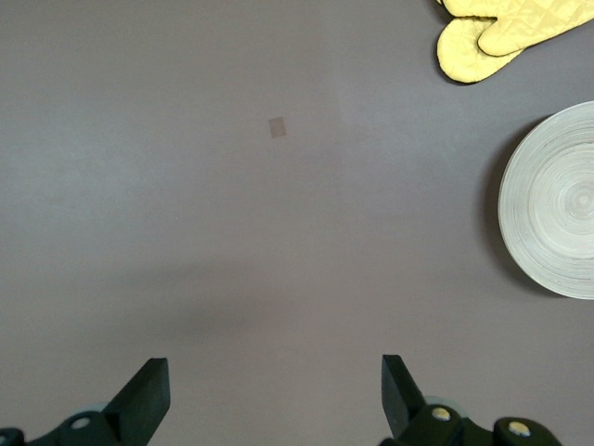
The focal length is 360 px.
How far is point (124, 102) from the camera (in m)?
0.572
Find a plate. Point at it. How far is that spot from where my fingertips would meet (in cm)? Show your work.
Where the fingertips would meet: pixel (277, 363), depth ≈ 16.4 cm
Plate: pixel (548, 185), depth ≈ 55.6 cm
Forward = object depth − fingertip depth = 55.6 − 16.4 = 39.2 cm
Right of the fingertips ≈ 39.8 cm
Down from the fingertips ≈ -12.7 cm
Straight-line distance = √(forward² + right² + down²) = √(39.2² + 39.8² + (-12.7)²) = 57.3 cm
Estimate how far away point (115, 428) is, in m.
0.111
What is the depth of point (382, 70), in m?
0.559
